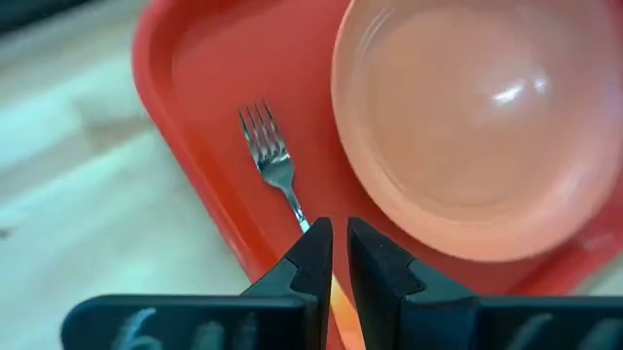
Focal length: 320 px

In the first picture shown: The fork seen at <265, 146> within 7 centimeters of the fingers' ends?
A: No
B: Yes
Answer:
A
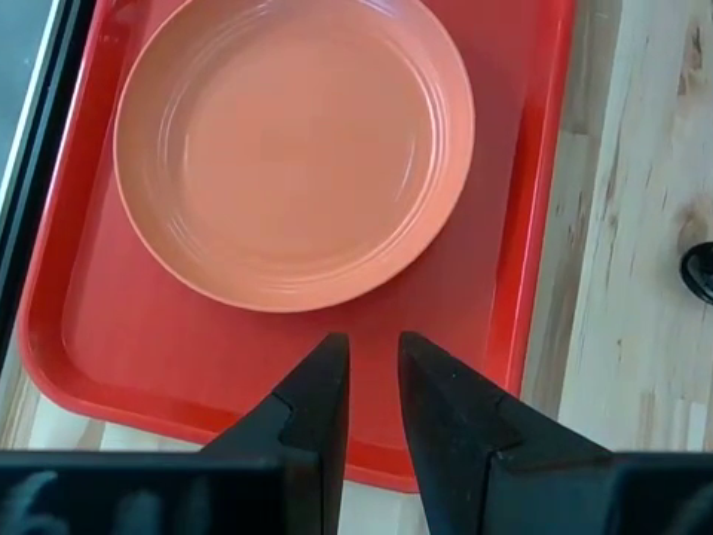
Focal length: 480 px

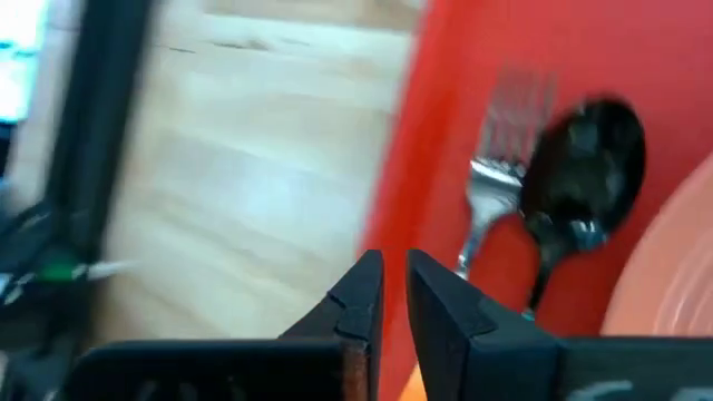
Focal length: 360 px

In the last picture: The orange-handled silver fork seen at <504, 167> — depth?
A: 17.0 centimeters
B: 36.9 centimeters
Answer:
A
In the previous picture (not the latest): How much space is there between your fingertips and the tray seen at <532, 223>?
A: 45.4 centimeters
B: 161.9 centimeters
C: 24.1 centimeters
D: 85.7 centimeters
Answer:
C
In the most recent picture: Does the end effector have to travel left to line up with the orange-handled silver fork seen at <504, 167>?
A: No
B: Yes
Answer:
A
